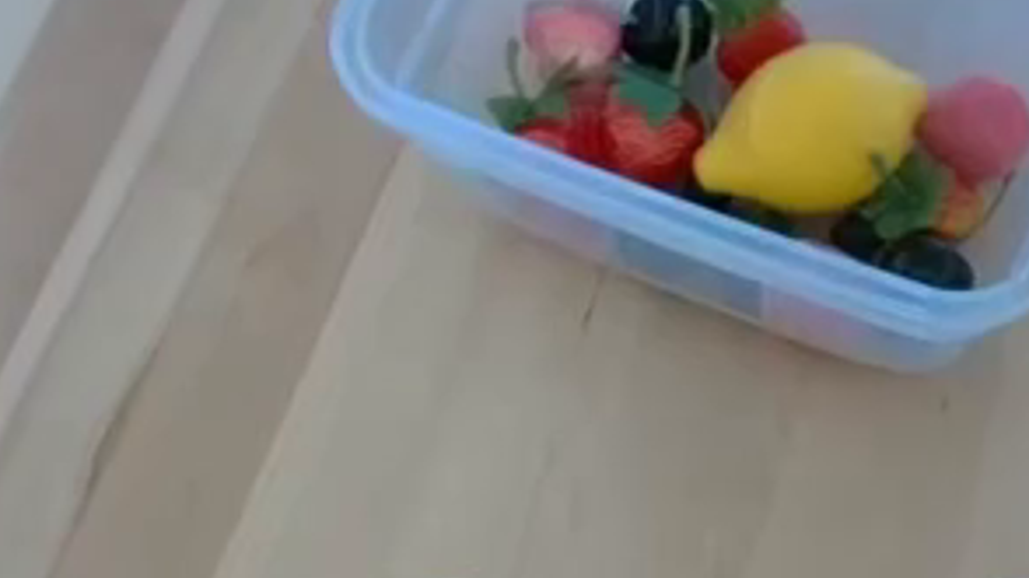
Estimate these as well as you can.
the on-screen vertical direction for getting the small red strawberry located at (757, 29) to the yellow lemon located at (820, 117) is down
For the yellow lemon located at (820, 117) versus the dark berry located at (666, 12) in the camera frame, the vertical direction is down.
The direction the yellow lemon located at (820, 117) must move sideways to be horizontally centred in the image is left.
